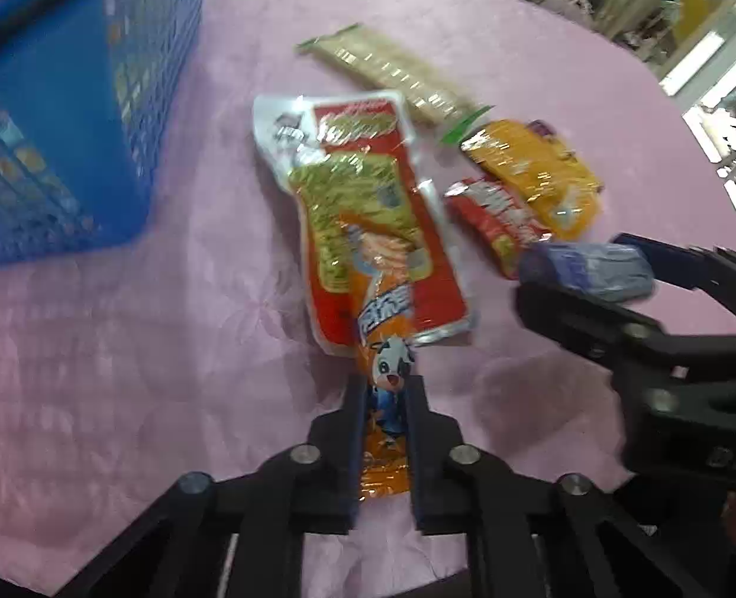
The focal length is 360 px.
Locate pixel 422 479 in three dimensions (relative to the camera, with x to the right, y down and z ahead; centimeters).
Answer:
(1.2, 4.1, 7.4)

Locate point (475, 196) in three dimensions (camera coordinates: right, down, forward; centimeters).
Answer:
(5.5, -5.3, 17.6)

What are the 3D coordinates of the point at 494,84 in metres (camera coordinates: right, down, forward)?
(0.100, -0.170, 0.240)

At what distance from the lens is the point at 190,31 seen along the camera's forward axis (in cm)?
17.0

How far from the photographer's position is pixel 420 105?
190 mm

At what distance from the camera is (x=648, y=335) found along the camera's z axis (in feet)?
0.244

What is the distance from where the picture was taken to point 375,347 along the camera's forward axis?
0.391 feet

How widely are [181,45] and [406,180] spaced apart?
163mm

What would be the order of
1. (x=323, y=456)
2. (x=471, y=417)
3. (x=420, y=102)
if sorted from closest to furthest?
(x=323, y=456)
(x=471, y=417)
(x=420, y=102)

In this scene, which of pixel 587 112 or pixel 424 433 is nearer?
pixel 424 433

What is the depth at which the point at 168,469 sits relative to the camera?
111 mm

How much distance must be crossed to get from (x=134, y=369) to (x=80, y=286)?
0.048m

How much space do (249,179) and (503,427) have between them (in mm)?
163

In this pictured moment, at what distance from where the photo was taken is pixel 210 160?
159mm

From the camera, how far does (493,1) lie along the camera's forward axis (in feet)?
1.075

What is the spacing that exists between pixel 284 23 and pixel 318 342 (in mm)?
245

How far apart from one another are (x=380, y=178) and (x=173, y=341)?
11.2 centimetres

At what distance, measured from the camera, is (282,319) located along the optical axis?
14.2 centimetres

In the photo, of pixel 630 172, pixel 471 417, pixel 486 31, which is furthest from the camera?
pixel 486 31

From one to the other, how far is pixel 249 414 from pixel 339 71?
0.674 feet

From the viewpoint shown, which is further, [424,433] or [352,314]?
[352,314]

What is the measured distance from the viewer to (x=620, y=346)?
0.081 metres

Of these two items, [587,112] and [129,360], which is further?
[587,112]
